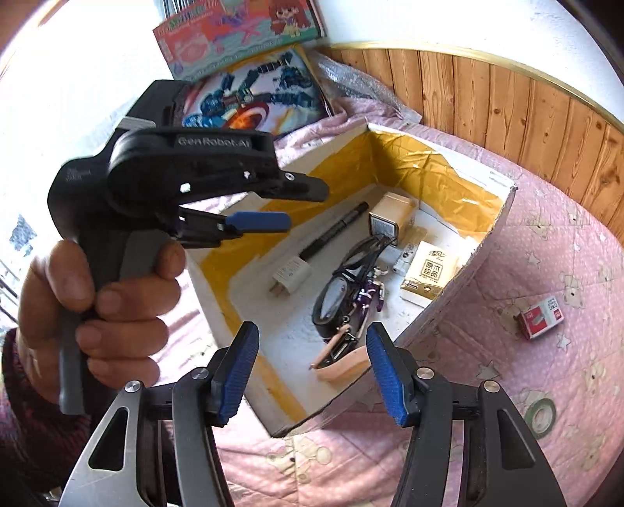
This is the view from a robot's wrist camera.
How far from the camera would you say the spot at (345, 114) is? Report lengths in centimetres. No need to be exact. ~55cm
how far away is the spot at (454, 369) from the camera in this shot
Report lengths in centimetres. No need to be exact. ~20cm
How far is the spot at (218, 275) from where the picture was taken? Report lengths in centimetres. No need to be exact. ~29cm
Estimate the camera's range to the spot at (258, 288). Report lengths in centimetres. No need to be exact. ~32cm
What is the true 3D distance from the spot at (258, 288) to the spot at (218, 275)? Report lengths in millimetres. ~58mm
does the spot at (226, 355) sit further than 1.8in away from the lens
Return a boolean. true
